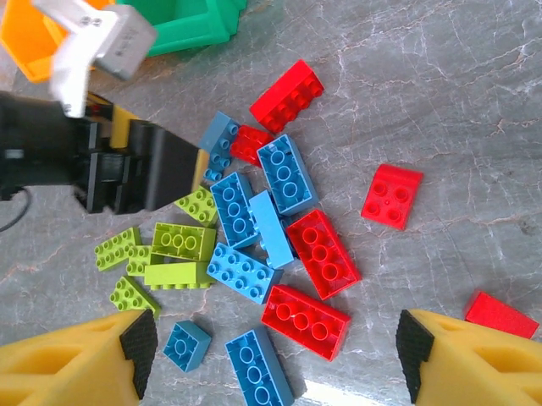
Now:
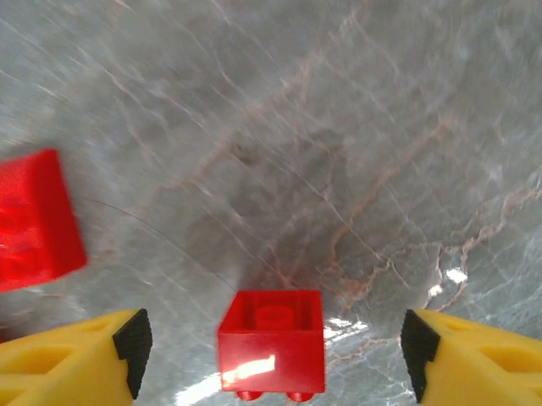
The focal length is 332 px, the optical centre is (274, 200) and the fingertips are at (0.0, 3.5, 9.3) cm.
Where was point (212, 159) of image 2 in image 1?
[505, 221]
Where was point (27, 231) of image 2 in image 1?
[403, 203]
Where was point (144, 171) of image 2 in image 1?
[462, 206]
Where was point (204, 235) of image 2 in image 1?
[475, 252]
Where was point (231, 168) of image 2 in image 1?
[513, 230]
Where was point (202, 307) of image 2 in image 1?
[451, 285]
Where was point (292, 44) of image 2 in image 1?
out of view
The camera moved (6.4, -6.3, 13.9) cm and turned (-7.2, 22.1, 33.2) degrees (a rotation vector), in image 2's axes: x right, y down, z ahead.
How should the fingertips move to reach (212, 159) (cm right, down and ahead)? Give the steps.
In image 1: (505, 221)
Lens distortion: small
With the camera's turn undone = (505, 221) rotated by (7.2, -22.1, -33.2) degrees = (325, 102)
Disparity in x = 325 - 212 = 113 px
Pixels from centre = 325 - 274 = 51 px
Depth = (focal length × move right - pixels from centre × move ahead) / disparity = (332 × 6.4 - 51 × 13.9) / 113 = (2124.8 - 708.9) / 113 = 1415.9 / 113 = 12.5 cm
Right of the camera = (x - centre x) × depth / focal length = (212 - 274) × 12.5 / 332 = -2.3 cm
Down from the camera = (y - centre y) × depth / focal length = (159 - 200) × 12.5 / 332 = -1.5 cm
Offset = (right, down, depth) - fingertips = (-2.3, -1.5, 12.5) - (0.0, 3.5, 9.3) = (-2.3, -5.0, 3.2) cm
Is that point where the fingertips would close? no
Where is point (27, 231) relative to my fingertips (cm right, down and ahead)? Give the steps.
In image 1: (403, 203)
Lens distortion: small
With the camera's turn undone = (403, 203) rotated by (7.2, -22.1, -33.2) degrees = (247, 131)
Disparity in x = 247 - 27 = 220 px
Pixels from centre = 247 - 274 = -27 px
Depth = (focal length × move right - pixels from centre × move ahead) / disparity = (332 × 6.4 - (-27) × 13.9) / 220 = (2124.8 - (-375.3)) / 220 = 2500.1 / 220 = 11.4 cm
Right of the camera = (x - centre x) × depth / focal length = (27 - 274) × 11.4 / 332 = -8.5 cm
Down from the camera = (y - centre y) × depth / focal length = (231 - 200) × 11.4 / 332 = 1.1 cm
Offset = (right, down, depth) - fingertips = (-8.5, 1.1, 11.4) - (0.0, 3.5, 9.3) = (-8.5, -2.4, 2.1) cm
Is that point where the fingertips would close? no
